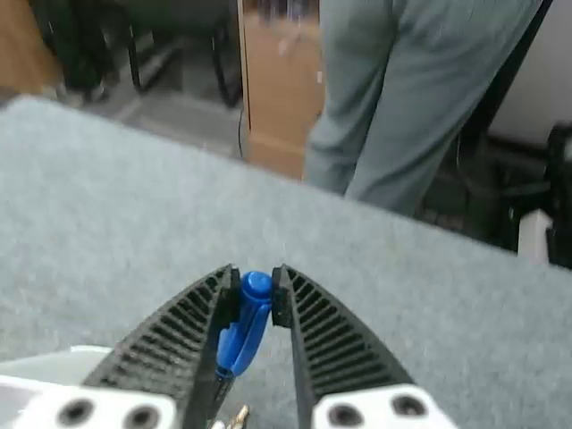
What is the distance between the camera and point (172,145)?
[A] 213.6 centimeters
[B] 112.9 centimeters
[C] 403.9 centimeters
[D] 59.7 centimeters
D

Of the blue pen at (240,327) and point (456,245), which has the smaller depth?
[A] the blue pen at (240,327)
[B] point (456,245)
A

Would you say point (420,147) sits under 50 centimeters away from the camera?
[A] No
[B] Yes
A

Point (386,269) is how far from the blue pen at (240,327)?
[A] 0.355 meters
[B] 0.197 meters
A

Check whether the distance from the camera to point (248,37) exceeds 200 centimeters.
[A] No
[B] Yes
A

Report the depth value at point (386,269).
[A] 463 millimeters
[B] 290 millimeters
A

